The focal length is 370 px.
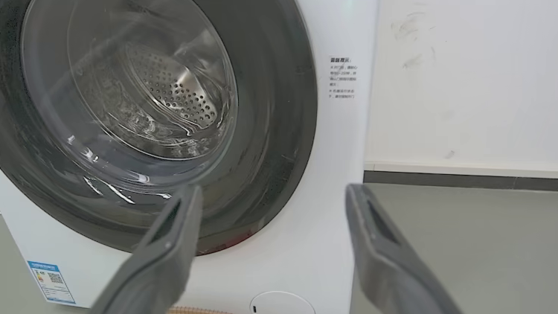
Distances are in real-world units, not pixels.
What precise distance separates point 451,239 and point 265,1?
0.79 meters

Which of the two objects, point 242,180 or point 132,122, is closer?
point 242,180

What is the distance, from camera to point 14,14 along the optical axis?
457 mm

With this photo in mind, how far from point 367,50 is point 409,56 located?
63.7cm

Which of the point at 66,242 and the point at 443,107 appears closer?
the point at 66,242

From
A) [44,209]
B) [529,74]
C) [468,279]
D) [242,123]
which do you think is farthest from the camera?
[529,74]

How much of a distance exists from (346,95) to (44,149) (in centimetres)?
44.4

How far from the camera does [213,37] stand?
0.47m

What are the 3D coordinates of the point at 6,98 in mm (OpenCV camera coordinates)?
(-382, -82, 503)

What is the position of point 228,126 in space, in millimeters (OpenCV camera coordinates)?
(-68, -41, 491)

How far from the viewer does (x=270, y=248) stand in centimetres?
56.8

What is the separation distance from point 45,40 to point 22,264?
2.193ft

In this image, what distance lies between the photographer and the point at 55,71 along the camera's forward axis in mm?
522

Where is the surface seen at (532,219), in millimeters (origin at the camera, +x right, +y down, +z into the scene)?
(665, 164, 978)

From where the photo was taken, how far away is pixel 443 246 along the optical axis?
0.90 m

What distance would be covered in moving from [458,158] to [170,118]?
87.0 cm

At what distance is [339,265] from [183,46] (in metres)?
0.39

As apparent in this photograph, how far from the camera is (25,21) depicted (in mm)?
470

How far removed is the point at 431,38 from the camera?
3.140ft

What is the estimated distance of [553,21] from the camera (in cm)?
90.0

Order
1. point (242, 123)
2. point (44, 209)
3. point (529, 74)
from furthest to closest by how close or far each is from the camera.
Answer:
point (529, 74) > point (44, 209) > point (242, 123)

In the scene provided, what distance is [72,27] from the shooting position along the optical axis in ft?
1.61

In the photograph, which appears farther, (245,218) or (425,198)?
(425,198)
